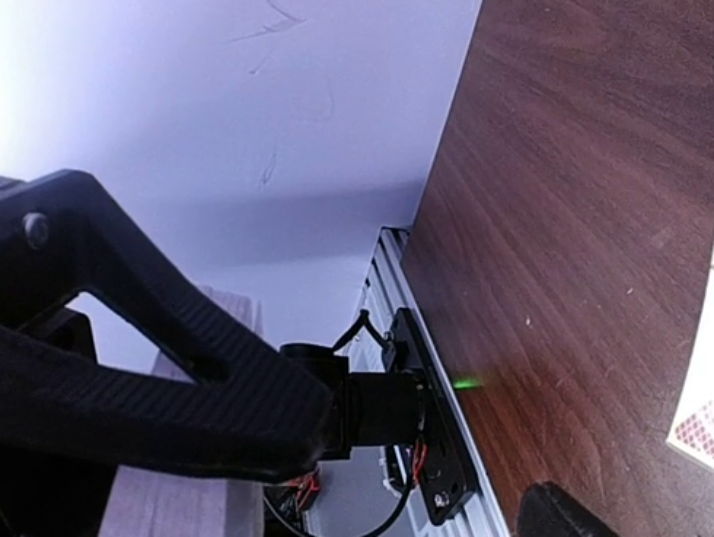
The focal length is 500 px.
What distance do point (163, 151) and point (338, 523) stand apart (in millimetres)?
526

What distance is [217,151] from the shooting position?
1.553ft

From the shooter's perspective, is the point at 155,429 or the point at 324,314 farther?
the point at 324,314

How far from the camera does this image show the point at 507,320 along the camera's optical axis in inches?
12.40

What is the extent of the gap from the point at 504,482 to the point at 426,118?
0.35 metres

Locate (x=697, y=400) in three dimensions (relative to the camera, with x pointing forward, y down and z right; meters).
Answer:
(0.148, 0.049, 0.125)

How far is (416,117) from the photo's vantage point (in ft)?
1.58

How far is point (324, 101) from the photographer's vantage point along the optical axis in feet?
1.50

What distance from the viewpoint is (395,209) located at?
548mm

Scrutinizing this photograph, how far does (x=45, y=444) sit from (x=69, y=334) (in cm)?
5.3

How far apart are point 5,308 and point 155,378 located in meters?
0.04

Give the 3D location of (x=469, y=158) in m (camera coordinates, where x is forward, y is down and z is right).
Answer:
(0.379, -0.087, 0.090)

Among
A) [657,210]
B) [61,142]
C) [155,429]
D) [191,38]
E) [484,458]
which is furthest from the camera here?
[61,142]

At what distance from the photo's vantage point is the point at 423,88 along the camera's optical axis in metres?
0.46

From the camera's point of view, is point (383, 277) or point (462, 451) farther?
point (383, 277)

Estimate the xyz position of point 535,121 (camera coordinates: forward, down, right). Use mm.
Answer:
(295, -93, 116)

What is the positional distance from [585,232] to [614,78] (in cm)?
8.5

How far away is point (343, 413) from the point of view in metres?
0.37

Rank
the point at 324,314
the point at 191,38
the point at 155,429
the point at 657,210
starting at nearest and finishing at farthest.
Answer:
the point at 155,429 → the point at 657,210 → the point at 191,38 → the point at 324,314

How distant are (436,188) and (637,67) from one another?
24.0cm

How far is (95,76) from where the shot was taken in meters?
0.40

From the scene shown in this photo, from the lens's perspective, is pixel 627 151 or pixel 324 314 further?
pixel 324 314

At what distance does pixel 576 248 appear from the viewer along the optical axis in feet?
0.83
